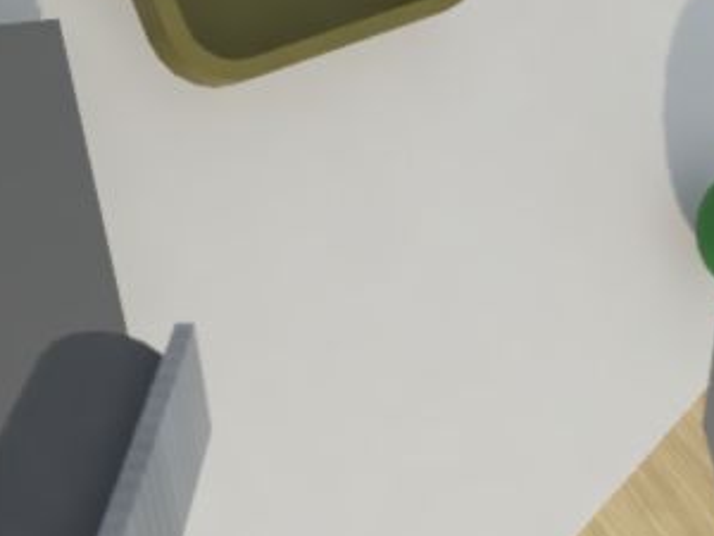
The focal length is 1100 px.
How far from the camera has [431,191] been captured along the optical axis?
1.327 feet

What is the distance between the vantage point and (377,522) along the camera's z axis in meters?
0.40

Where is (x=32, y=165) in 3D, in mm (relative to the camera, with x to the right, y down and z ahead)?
(-90, -29, 322)

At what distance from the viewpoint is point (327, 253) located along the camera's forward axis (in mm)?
390

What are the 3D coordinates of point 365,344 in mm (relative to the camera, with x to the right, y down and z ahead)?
(3, 27, 397)

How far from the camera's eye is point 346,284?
39.3 cm

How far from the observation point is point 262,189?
0.38 meters

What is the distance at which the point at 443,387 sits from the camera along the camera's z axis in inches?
16.16

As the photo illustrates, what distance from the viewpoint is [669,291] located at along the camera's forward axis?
17.70 inches

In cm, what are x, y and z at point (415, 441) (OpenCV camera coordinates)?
(2.2, 6.4, 40.7)

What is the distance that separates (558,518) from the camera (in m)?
0.43

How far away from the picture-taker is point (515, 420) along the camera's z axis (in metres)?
0.42
